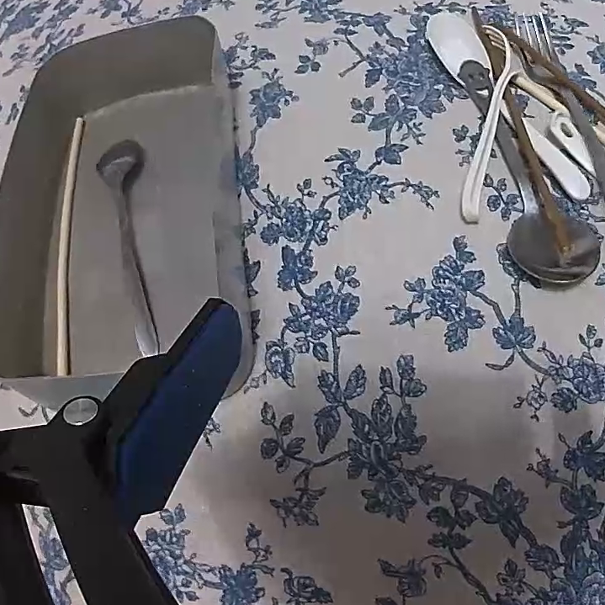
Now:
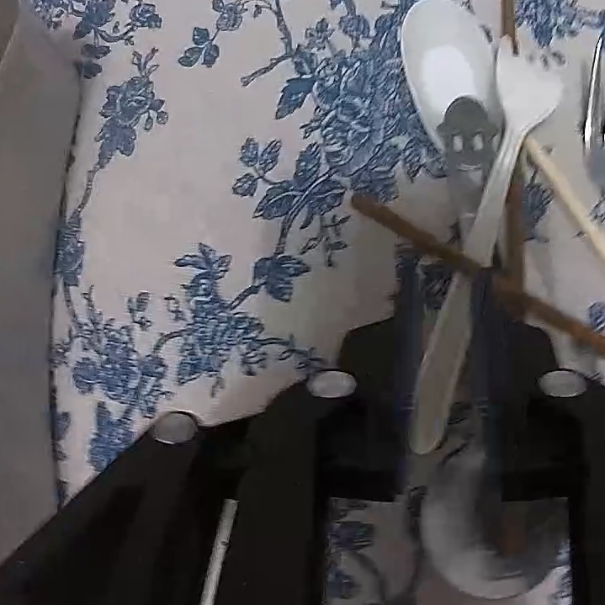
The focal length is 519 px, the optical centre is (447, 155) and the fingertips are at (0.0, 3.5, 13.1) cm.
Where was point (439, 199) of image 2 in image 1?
[468, 107]
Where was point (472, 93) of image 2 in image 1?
[472, 58]
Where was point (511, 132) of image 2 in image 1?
[499, 72]
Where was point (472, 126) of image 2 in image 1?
[476, 72]
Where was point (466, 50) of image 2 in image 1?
[463, 37]
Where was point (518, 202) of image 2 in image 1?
[512, 101]
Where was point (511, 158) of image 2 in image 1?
[502, 83]
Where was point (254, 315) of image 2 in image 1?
[381, 174]
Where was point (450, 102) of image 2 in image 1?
[461, 63]
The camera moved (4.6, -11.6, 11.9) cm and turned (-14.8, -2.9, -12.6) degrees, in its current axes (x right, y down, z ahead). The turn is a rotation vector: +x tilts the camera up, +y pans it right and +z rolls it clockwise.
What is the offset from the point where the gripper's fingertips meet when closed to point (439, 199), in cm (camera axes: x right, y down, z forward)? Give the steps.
Match in image 1: (468, 107)
Lens distortion: small
Without the rotation = (468, 107) rotated by (14.8, 2.9, 12.6) degrees = (522, -25)
Parallax in y = -25 - 199 = -224 px
Pixels from centre = -25 - 155 = -180 px
Depth = (focal length * move down - pixels from centre * move ahead) / parallax = (519 * (-11.6) - (-180) * 11.9) / (-224) = (-6020.4 - (-2142)) / (-224) = -3878.4 / (-224) = 17.3 cm
Right of the camera = (x - centre x) * depth / focal length = (439 - 447) * 17.3 / 519 = -0.3 cm
Down from the camera = (y - centre y) * depth / focal length = (199 - 155) * 17.3 / 519 = 1.5 cm
Offset = (right, down, depth) - fingertips = (-0.3, 1.5, 17.3) - (0.0, 3.5, 13.1) = (-0.3, -2.0, 4.2) cm
Between the fingers? no
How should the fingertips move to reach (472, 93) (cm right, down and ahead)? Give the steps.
Match in image 1: (472, 58)
Lens distortion: small
Without the rotation = (472, 58) rotated by (14.8, 2.9, 12.6) degrees = (540, -79)
Parallax in y = -79 - 93 = -172 px
Pixels from centre = -79 - 155 = -234 px
Depth = (focal length * move down - pixels from centre * move ahead) / parallax = (519 * (-11.6) - (-234) * 11.9) / (-172) = (-6020.4 - (-2784.6)) / (-172) = -3235.8 / (-172) = 18.8 cm
Right of the camera = (x - centre x) * depth / focal length = (472 - 447) * 18.8 / 519 = 0.9 cm
Down from the camera = (y - centre y) * depth / focal length = (93 - 155) * 18.8 / 519 = -2.2 cm
Offset = (right, down, depth) - fingertips = (0.9, -2.2, 18.8) - (0.0, 3.5, 13.1) = (0.9, -5.7, 5.7) cm
Between the fingers? no
